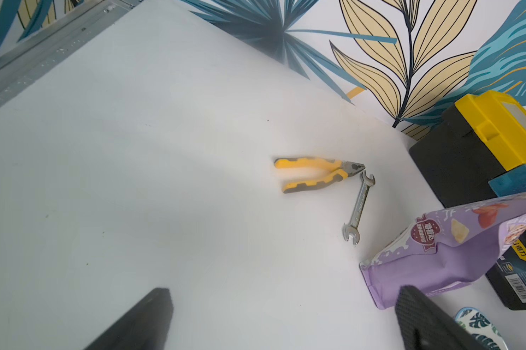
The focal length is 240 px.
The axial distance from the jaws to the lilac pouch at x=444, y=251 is 12 cm.
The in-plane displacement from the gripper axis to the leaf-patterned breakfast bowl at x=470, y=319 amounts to 25 cm to the right and 22 cm down.
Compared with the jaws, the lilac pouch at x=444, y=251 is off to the right.
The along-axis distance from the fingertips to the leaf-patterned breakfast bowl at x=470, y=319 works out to 13 cm.
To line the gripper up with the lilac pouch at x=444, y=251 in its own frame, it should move 17 cm to the right and 10 cm down.
